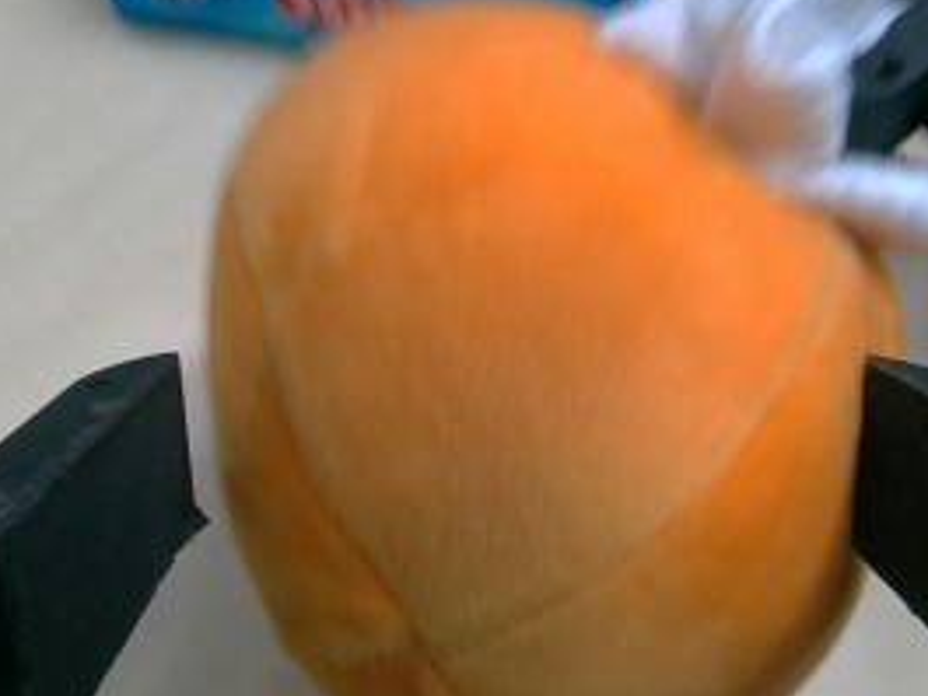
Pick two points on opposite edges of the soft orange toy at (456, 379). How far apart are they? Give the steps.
Physical size ~ 7.1 cm
Edges: (211, 379), (859, 379)
Size in pixels = 859 - 211 = 648 px
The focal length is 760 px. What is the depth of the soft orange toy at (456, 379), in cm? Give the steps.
Depth = focal length * physical size / size in pixels = 760 * 7.1 / 648 = 8.3 cm
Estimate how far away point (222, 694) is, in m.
0.149
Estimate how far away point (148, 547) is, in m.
0.087
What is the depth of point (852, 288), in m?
0.092
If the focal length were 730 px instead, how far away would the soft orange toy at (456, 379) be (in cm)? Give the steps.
Depth = focal length * physical size / size in pixels = 730 * 7.1 / 648 = 8.0 cm
